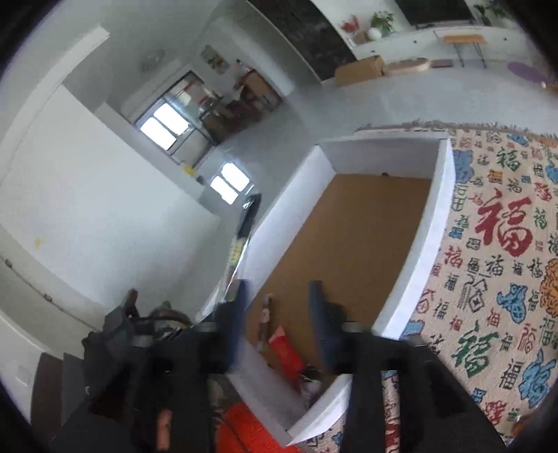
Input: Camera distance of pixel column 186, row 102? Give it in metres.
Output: 3.876
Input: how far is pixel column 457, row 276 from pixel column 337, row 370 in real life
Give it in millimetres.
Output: 277
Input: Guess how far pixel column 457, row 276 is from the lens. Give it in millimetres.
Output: 220
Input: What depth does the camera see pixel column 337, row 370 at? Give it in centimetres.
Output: 7.0
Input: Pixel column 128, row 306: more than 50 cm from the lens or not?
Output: Yes
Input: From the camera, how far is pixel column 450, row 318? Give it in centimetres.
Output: 19.9
